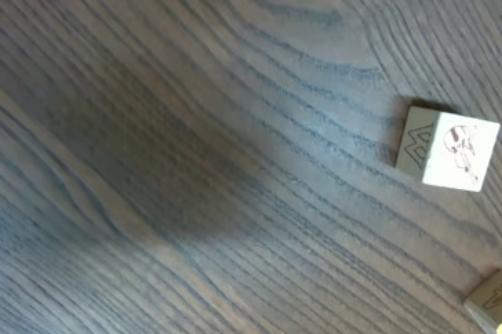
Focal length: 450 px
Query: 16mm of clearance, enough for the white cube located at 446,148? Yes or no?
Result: no
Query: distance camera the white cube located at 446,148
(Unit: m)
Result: 0.187m
